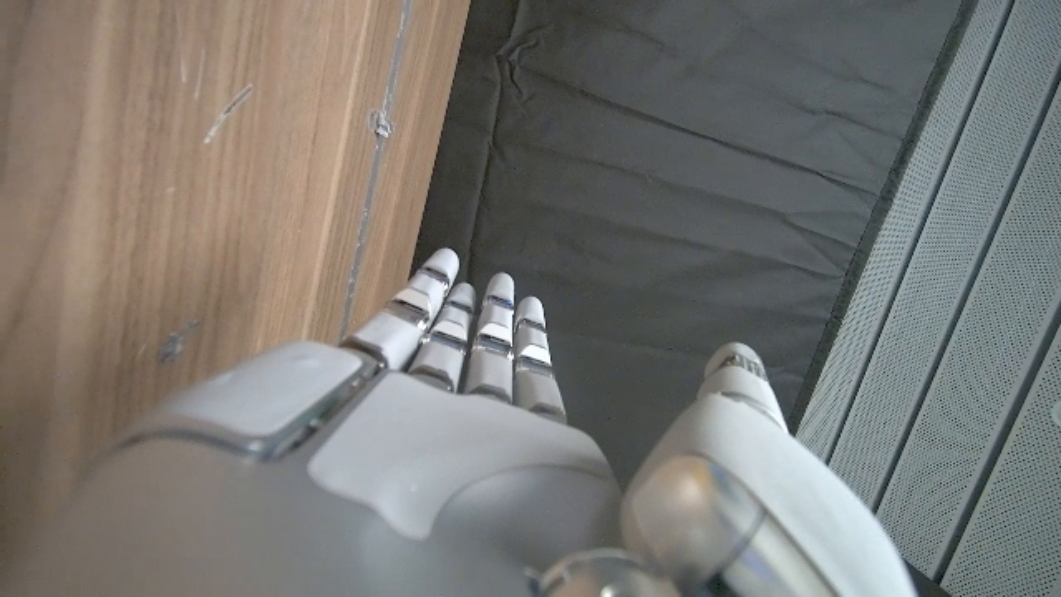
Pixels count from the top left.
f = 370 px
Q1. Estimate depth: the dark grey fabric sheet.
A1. ~0.667 m

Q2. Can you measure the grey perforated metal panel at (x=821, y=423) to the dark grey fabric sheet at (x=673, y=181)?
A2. ~1.249 m

